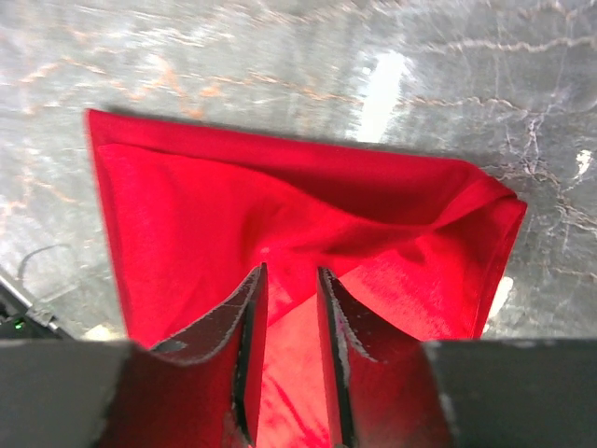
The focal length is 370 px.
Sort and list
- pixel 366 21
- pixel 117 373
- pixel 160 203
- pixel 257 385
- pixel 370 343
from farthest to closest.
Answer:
pixel 160 203, pixel 366 21, pixel 257 385, pixel 370 343, pixel 117 373

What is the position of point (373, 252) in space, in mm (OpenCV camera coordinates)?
(34, 12, 161)

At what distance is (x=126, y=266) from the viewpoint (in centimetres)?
25.9

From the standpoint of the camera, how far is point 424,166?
13.5cm

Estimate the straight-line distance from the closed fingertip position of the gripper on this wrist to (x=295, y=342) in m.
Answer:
0.078

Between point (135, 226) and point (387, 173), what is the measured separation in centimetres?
17.4

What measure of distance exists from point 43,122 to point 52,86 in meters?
0.039

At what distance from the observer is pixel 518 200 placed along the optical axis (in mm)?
125

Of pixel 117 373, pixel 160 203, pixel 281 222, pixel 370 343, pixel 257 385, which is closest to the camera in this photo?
pixel 117 373

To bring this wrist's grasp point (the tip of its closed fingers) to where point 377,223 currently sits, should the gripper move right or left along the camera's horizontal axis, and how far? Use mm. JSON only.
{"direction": "right", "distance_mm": 35}

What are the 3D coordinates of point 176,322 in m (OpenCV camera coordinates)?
(-0.086, 0.070, 0.261)

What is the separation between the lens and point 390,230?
5.87 inches

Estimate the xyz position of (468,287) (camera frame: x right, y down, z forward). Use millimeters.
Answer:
(68, 25, 144)

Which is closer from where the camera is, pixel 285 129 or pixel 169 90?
pixel 285 129

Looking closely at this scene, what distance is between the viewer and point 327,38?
0.464 ft

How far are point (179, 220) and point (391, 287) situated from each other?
5.14 inches

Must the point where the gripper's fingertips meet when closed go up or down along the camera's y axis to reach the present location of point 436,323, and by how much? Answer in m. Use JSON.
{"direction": "down", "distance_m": 0.022}

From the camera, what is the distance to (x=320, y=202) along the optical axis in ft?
0.533

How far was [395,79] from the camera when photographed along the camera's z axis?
0.438 ft

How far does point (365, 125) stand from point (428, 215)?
4.3 cm

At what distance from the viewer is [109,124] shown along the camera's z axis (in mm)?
219

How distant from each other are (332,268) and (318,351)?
59 millimetres

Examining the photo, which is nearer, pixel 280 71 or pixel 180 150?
pixel 280 71

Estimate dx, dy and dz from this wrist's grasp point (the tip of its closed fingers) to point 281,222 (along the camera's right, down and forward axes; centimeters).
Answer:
(-0.6, -2.2, 3.1)

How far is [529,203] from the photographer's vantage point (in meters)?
0.125

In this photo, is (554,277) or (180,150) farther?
(180,150)

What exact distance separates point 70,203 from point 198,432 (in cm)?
30.0
